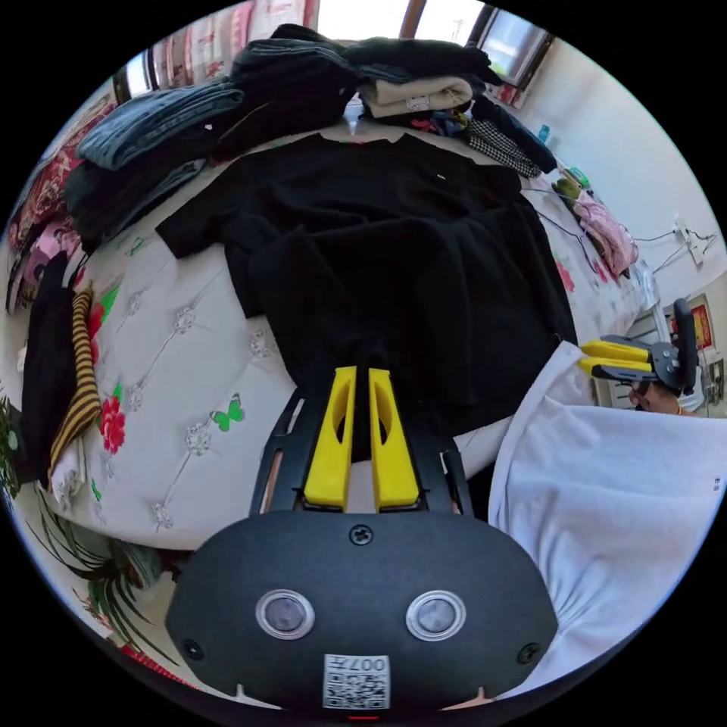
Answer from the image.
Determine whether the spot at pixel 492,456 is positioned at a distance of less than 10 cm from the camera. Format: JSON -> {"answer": false}
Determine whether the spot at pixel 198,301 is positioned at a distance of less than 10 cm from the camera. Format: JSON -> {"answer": false}
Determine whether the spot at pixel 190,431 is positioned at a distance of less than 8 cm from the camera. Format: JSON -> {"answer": false}
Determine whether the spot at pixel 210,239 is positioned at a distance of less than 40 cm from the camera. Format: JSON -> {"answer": true}
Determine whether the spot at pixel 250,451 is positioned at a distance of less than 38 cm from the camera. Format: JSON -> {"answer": true}
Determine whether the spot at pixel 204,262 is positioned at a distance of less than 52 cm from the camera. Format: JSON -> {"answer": true}
